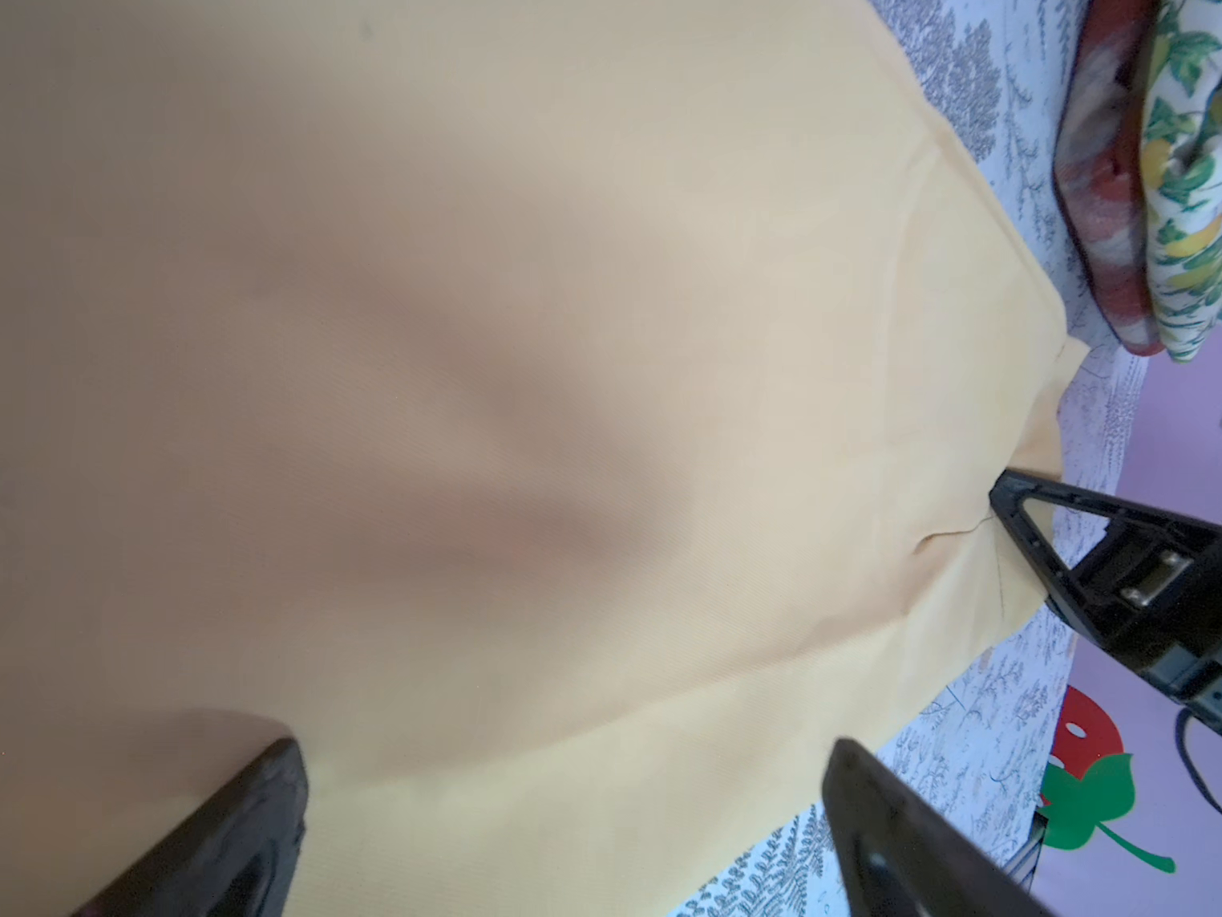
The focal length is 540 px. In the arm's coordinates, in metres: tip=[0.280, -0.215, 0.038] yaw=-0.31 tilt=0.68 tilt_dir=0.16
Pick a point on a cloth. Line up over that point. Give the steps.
Cloth: at (431, 393)
Where the gripper would land: (501, 707)
Gap right in the picture ≈ -0.012 m
Gap up in the picture ≈ 0.060 m
Picture right, in the arm's axes = (cos(yaw), sin(yaw)) = (cos(-0.31), sin(-0.31)) = (0.952, -0.305)
Picture up, in the arm's axes = (-sin(yaw), cos(yaw)) = (0.305, 0.952)
Move = gap right * picture right + gap up * picture up = -0.012 * (0.952, -0.305) + 0.060 * (0.305, 0.952) = (0.007, 0.061) m
Target = tip + move = (0.280, -0.215) + (0.007, 0.061) = (0.287, -0.154) m
Length of the move = sqrt(0.007^2 + 0.061^2) = 0.061 m
Lined up already (within 0.02 m)? 0.061 >= 0.02, so no
